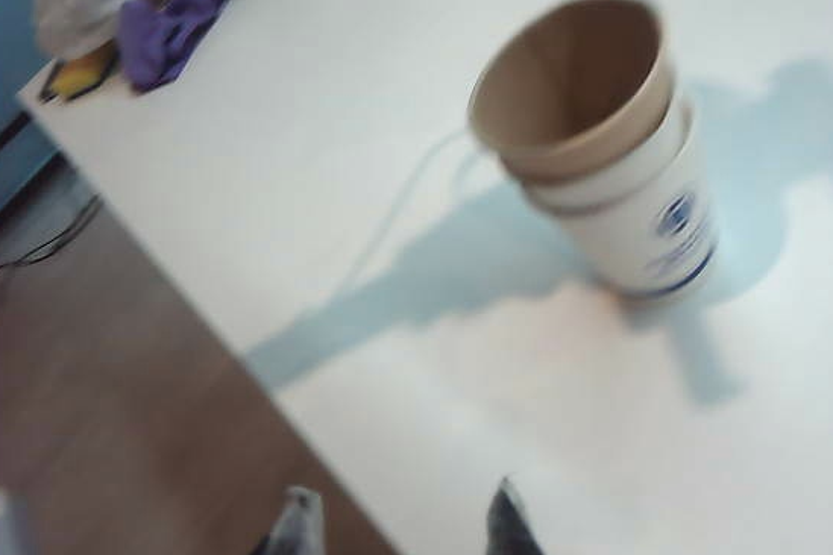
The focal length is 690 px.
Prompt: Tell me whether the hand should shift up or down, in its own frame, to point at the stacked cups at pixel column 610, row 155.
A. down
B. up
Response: A

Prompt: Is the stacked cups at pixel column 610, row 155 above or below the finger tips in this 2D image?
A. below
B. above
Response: B

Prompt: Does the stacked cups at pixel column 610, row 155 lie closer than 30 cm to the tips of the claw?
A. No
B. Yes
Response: B

